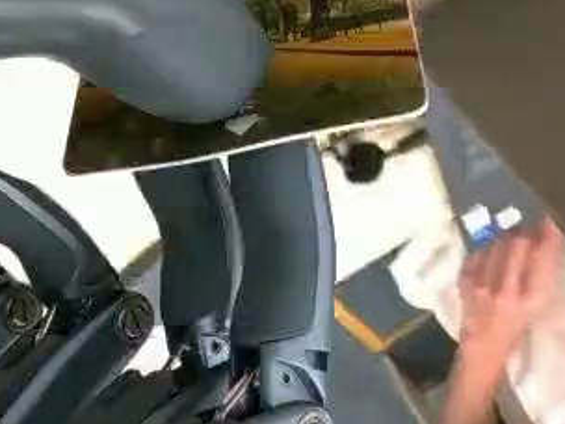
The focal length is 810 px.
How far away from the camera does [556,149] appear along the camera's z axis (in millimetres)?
310

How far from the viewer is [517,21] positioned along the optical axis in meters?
0.370

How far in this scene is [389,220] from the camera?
0.601 meters

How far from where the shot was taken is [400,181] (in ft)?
1.845

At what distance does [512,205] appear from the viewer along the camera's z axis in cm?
63.8

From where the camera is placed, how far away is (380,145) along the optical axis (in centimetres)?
49.1

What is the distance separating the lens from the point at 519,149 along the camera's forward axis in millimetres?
318
